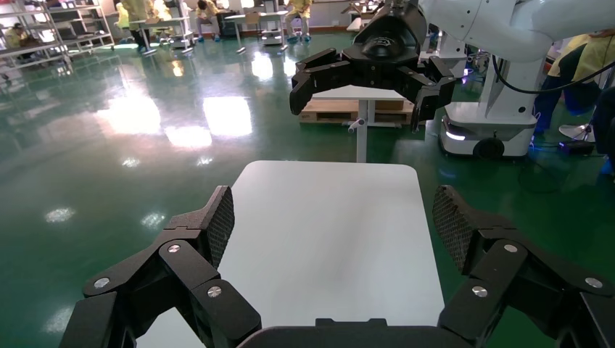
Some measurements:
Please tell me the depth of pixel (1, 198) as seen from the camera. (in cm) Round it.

237

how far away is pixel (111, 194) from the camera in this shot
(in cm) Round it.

241

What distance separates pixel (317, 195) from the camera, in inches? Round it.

35

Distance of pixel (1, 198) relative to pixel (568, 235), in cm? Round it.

388

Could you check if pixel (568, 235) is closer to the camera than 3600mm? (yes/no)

yes

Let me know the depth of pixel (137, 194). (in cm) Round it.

241

